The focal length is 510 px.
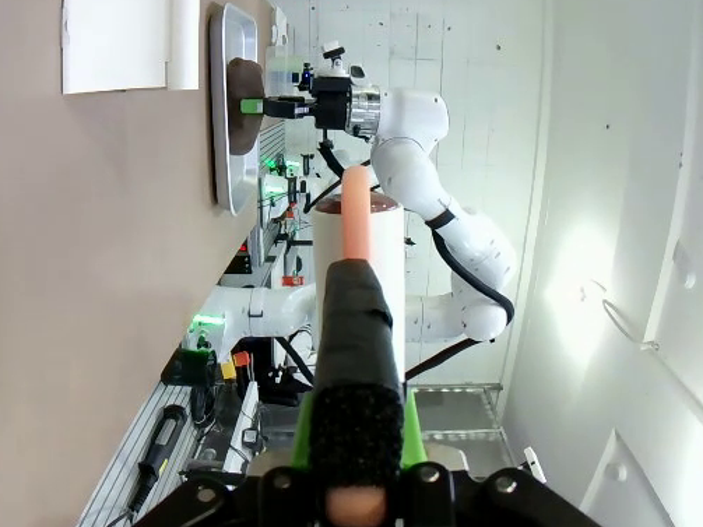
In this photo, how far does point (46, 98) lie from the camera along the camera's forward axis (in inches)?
12.04

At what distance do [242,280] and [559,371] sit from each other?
7.934 feet

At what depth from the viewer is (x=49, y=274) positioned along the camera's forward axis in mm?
328

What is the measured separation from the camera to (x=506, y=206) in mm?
4072

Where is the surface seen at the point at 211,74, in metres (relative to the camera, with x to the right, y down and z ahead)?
(-0.214, -0.294, 0.730)

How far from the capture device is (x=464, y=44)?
11.821 feet

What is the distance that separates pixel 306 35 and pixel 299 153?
3.211 feet

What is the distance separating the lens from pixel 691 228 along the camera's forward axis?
2002mm

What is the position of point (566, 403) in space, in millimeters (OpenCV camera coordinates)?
(1542, 991, 3309)

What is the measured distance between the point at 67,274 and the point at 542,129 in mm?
3990

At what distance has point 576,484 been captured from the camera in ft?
9.838

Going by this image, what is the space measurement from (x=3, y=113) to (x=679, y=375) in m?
2.627

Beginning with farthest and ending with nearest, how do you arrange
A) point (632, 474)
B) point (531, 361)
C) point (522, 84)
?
point (531, 361)
point (522, 84)
point (632, 474)

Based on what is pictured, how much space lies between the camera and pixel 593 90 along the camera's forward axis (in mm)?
2898

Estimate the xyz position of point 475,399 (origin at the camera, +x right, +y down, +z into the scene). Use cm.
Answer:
(120.9, 130.2, 468.3)

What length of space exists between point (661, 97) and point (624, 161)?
516 millimetres

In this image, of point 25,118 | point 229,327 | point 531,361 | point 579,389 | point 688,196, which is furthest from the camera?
point 531,361

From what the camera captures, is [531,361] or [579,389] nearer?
[579,389]

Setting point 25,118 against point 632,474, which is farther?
point 632,474

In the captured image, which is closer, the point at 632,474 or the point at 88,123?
the point at 88,123

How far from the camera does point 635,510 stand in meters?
2.262

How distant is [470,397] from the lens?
15.407 feet

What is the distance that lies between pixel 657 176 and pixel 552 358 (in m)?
1.762
